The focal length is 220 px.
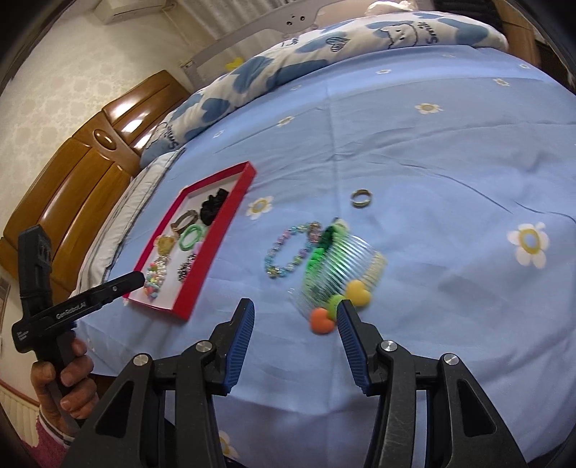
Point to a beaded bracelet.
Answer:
[292,250]

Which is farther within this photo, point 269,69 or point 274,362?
point 269,69

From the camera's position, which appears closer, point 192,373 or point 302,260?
point 192,373

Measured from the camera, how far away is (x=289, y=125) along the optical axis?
453 millimetres

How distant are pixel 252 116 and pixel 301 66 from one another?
32.3 centimetres

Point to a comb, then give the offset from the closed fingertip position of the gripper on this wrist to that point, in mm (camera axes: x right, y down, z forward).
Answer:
(335, 266), offset (34, -20, 54)

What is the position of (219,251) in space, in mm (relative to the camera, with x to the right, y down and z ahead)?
(-101, 6, 294)

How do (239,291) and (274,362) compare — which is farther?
(239,291)

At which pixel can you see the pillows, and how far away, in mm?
(288, 65), 661 mm

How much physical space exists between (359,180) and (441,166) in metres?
0.106

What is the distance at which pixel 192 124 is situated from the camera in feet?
2.733

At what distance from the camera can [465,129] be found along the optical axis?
21.4cm

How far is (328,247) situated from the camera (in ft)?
0.657

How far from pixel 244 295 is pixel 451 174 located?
0.264m

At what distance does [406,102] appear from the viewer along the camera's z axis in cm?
31.3

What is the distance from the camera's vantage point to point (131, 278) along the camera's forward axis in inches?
7.07

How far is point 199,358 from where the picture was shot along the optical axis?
6.9 centimetres

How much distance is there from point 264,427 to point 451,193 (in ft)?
0.895

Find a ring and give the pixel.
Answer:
(361, 198)

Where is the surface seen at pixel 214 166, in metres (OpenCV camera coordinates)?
(-0.198, -0.205, 0.513)

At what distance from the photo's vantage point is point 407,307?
0.474 feet
